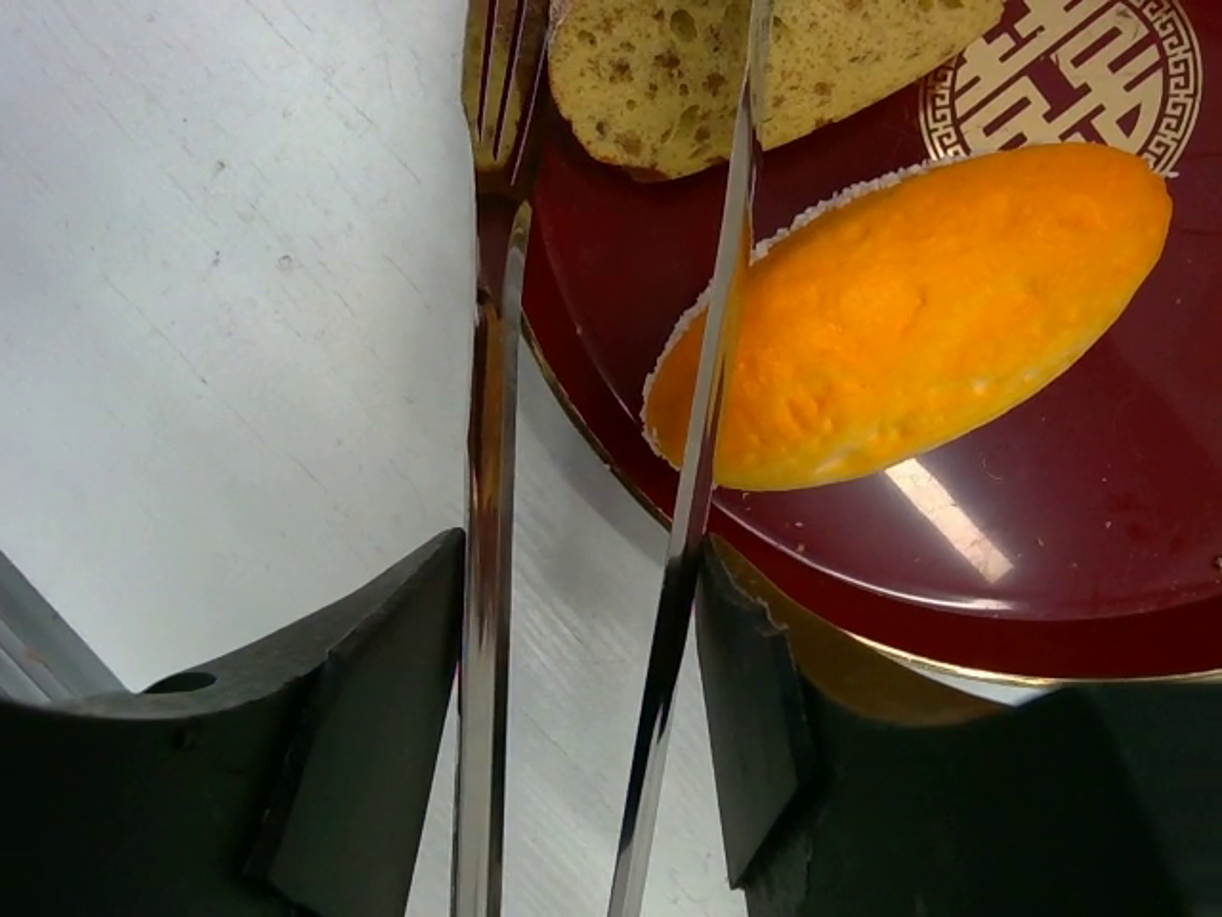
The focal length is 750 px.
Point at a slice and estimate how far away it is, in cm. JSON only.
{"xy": [923, 300], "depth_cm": 15.0}
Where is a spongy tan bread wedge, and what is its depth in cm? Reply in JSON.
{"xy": [646, 71], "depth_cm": 16.9}
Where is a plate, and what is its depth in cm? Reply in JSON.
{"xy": [1045, 545], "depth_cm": 20.3}
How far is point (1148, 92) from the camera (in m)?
0.19
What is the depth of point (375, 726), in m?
0.09
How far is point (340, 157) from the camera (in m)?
0.22
